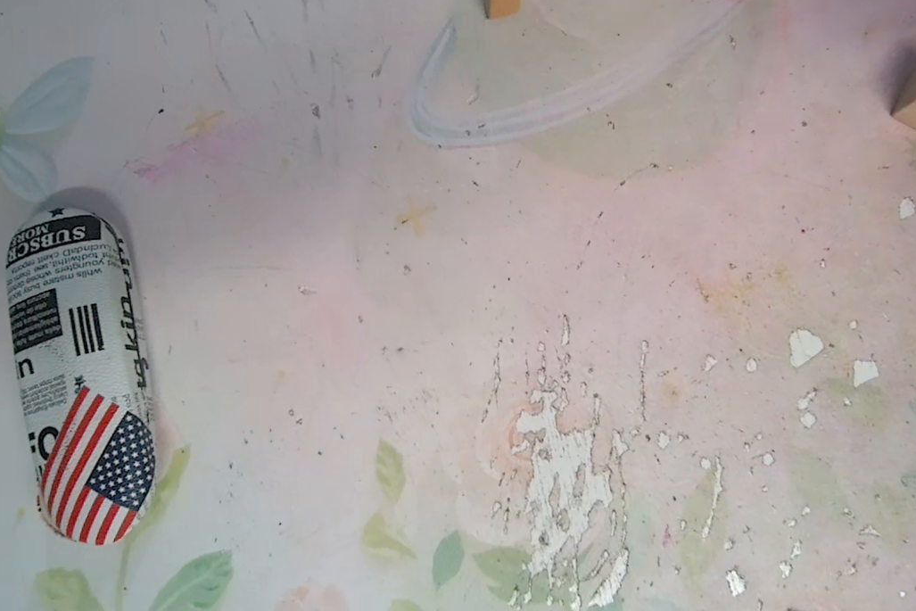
Q: Would you be wrong to say the American flag is in neither the centre nor the right of the picture?
A: no
Q: Someone sees this photo directly on a screen. Which half, right or left, should they look at to find the American flag?
A: left
